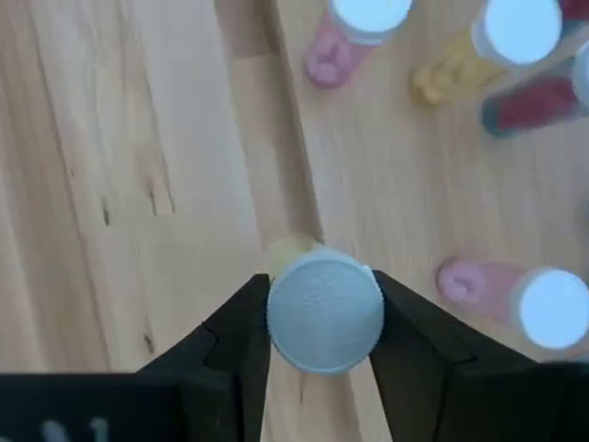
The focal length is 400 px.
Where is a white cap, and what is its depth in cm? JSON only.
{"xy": [325, 301], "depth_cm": 8.6}
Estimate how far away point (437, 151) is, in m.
0.191
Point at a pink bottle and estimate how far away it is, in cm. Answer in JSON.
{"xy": [535, 300], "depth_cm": 13.0}
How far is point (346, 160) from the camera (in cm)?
18.6
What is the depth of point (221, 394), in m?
0.061
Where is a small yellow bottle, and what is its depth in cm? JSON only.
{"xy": [511, 37], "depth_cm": 12.8}
